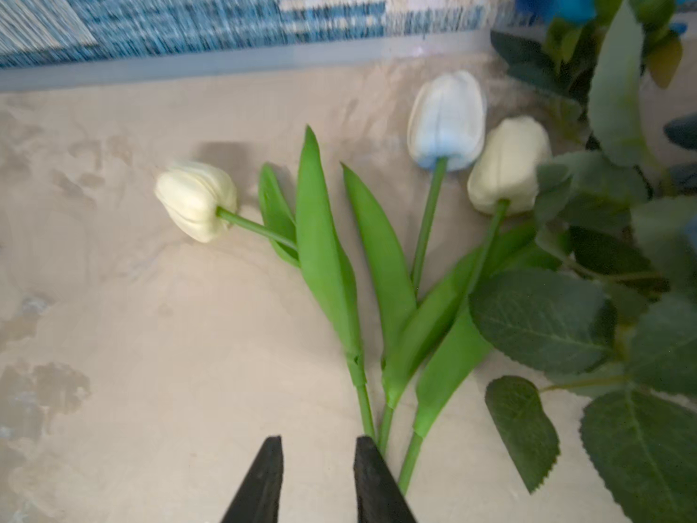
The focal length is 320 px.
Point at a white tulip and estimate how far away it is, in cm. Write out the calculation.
Location: (197, 197)
Opposite edges: (170, 217), (230, 177)
Size in pixels = sqrt((230 - 170)^2 + (217 - 177)^2) = 72 px
Actual size ≈ 3.7 cm
Depth = focal length * actual size / size in pixels = 320 * 3.7 / 72 = 16.4 cm
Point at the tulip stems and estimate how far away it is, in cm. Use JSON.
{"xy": [365, 411], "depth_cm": 15.3}
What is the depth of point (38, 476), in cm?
17.1
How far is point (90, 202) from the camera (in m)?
0.20
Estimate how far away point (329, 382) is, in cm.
16.1
